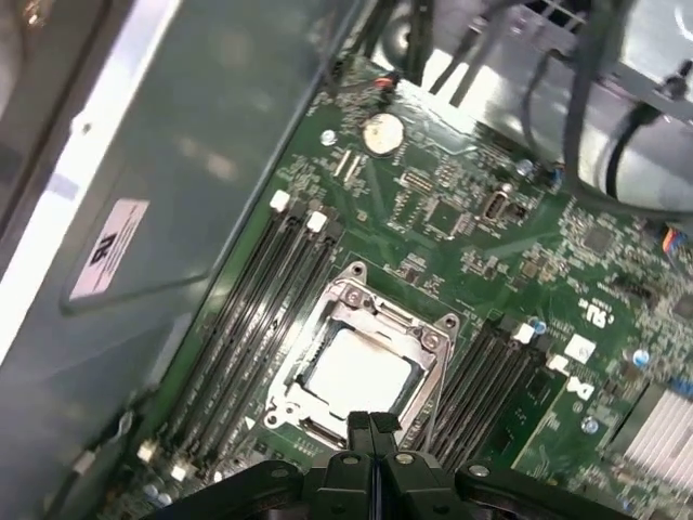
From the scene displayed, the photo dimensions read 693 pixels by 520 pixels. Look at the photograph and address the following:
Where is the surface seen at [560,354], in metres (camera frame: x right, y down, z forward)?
(0.115, 0.047, 0.227)

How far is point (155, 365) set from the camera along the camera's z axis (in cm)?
22.9

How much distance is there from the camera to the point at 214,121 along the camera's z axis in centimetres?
13.8

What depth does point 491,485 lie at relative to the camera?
10.0cm

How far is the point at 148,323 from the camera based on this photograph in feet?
0.593

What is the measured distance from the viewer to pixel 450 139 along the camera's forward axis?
0.725 feet

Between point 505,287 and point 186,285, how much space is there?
0.526 feet

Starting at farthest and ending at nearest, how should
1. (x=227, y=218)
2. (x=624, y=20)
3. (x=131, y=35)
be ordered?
(x=227, y=218) → (x=624, y=20) → (x=131, y=35)

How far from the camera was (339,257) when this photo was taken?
228 millimetres

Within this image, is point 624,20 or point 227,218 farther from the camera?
point 227,218

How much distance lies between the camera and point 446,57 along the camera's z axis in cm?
23.2

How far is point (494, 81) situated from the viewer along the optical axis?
0.231 meters

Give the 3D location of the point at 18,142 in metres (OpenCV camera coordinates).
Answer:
(-0.059, -0.022, 0.076)

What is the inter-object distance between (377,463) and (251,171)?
0.462 ft

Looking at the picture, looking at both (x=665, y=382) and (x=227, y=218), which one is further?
(x=665, y=382)

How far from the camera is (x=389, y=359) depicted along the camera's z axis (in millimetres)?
223

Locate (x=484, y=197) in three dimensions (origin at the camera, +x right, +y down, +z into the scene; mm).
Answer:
(73, -36, 223)

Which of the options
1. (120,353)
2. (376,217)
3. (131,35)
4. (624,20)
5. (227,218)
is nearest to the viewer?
(131,35)

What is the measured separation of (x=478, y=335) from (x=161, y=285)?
156 mm

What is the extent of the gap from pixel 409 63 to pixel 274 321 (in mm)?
155

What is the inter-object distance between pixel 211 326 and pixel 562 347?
0.189m

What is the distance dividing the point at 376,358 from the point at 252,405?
0.074 meters

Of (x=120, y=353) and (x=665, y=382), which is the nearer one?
(x=120, y=353)
